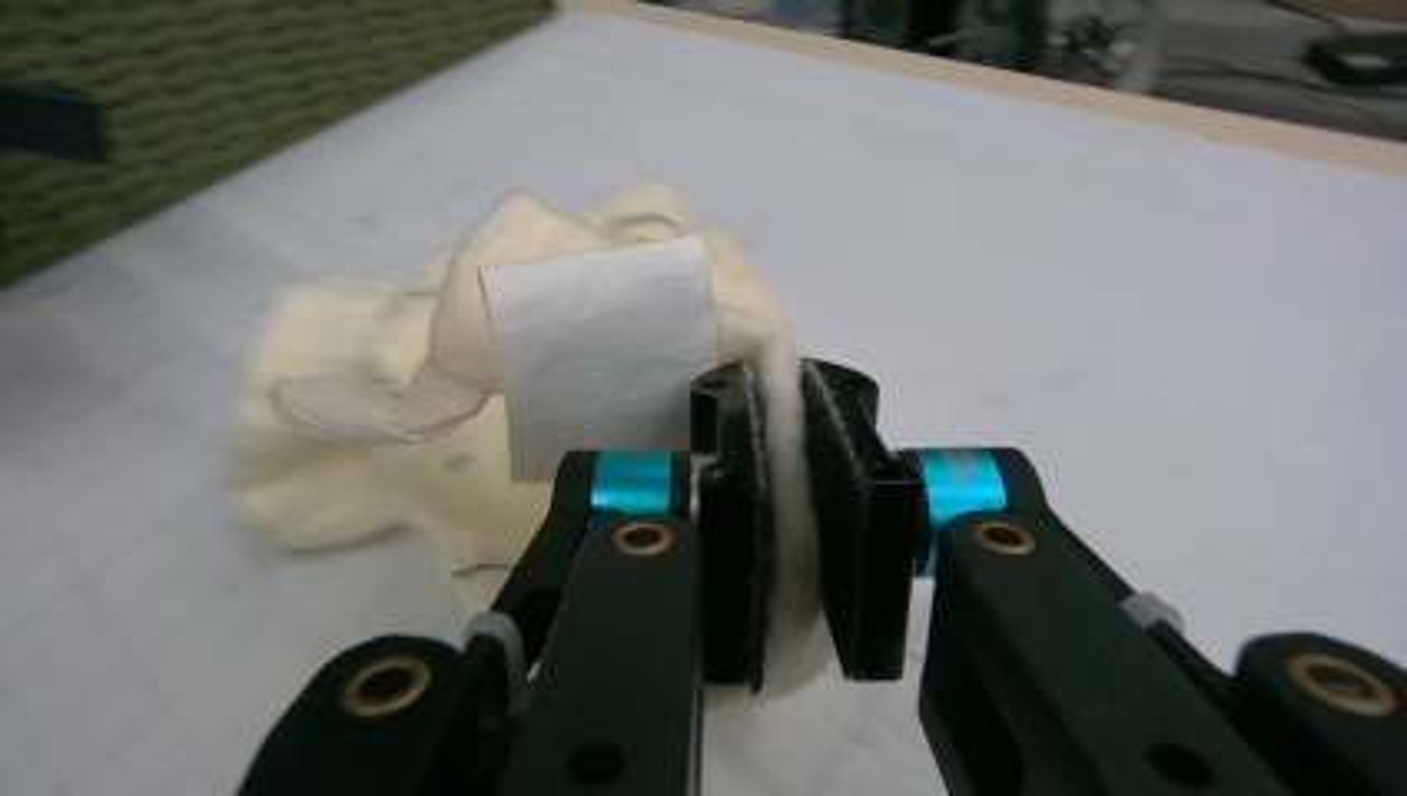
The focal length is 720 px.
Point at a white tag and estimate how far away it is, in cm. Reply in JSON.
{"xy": [602, 320], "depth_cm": 10.4}
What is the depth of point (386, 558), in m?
0.201
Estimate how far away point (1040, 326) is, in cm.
24.1
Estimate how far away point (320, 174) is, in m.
0.367
